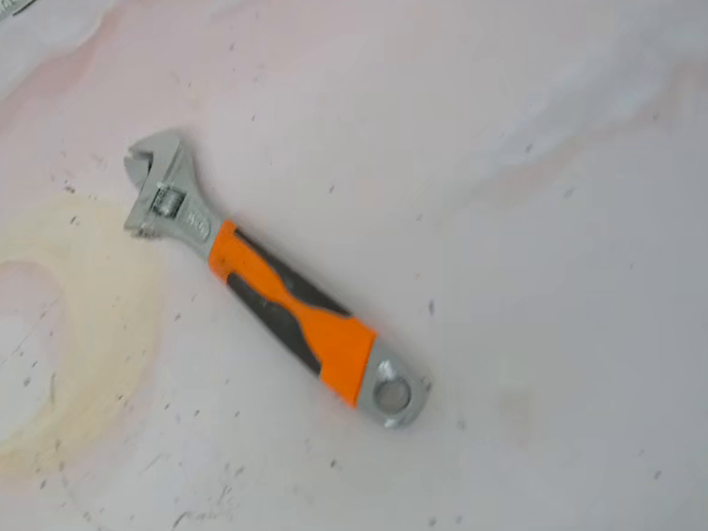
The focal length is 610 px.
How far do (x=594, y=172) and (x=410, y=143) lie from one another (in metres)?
0.076

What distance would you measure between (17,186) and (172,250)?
0.133m

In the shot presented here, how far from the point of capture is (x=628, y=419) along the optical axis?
0.229 meters

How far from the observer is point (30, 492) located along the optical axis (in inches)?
10.36

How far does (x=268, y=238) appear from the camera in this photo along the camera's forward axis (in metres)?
0.291

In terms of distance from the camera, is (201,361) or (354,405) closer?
(354,405)

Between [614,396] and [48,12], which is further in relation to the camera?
[48,12]

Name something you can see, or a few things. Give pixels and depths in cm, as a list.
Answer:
- wrench [274,280]: 26.3 cm

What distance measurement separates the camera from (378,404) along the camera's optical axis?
24.0 centimetres

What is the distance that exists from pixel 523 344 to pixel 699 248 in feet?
0.223

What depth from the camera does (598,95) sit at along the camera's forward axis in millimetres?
283

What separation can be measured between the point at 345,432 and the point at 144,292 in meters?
0.124

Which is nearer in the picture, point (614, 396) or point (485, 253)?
point (614, 396)

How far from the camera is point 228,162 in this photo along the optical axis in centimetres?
31.6

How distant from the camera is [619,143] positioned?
27.2 cm

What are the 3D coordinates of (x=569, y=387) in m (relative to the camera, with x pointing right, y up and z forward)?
(0.074, -0.041, 0.237)

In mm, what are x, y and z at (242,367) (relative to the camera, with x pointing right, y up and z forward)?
(-51, -43, 266)

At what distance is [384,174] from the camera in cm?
29.1
